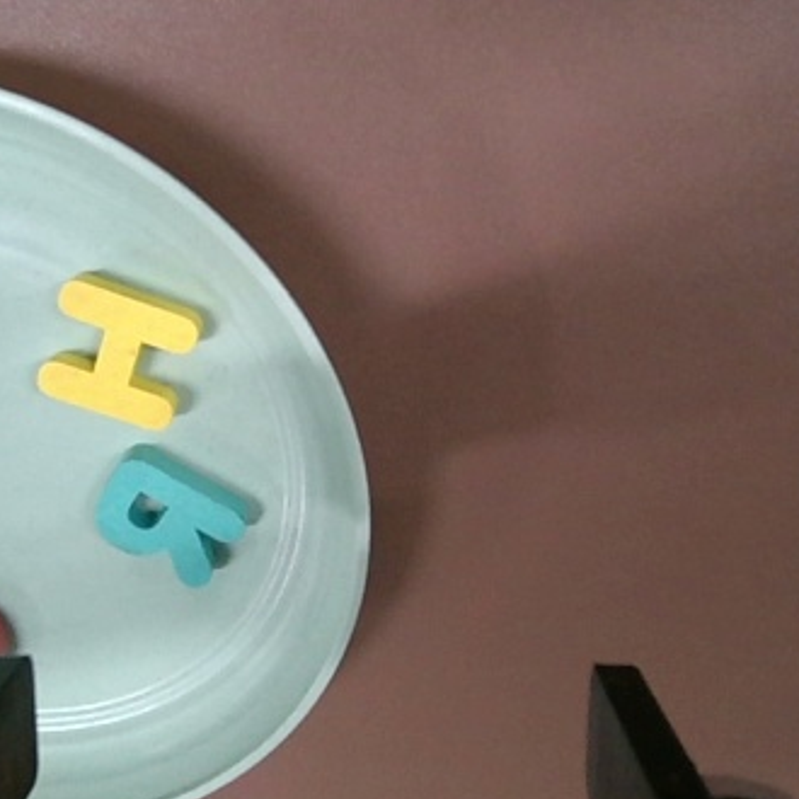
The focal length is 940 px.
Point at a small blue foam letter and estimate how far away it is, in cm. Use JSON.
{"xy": [158, 504], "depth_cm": 23.4}
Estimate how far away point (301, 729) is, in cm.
26.7
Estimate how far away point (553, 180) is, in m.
0.21
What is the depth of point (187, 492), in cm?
22.5
